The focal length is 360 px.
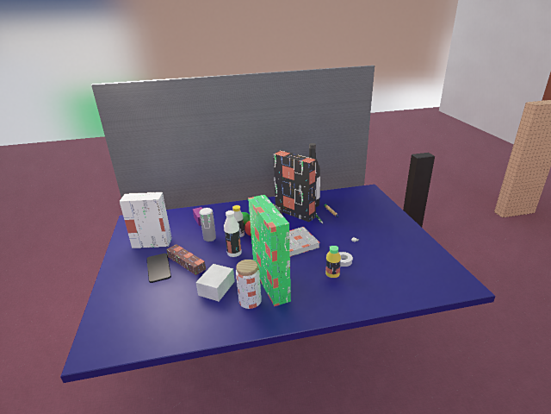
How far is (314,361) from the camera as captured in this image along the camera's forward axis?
6.018 feet

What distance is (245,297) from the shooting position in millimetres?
1117

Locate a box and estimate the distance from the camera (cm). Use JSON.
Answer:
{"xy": [215, 282], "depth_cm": 117.7}

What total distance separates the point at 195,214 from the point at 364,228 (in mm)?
741

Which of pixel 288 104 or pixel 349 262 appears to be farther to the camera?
pixel 288 104

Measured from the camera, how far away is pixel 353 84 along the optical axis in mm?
1805

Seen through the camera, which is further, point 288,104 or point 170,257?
point 288,104

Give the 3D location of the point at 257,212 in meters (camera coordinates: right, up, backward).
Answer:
(-0.054, -0.017, -1.105)

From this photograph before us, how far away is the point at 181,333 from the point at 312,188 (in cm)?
78.4

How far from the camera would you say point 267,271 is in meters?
1.142

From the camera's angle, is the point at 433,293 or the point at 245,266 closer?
the point at 245,266

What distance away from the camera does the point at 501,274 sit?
237.1 centimetres

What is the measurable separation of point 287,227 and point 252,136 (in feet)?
2.975

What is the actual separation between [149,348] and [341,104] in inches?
55.68

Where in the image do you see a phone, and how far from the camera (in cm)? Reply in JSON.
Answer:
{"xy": [158, 267], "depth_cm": 133.6}

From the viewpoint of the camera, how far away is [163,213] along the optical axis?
142.0 cm

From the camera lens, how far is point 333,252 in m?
1.223

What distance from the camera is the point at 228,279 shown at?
3.997 feet

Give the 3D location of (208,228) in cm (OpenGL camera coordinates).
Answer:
(-26.9, -8.5, -145.8)
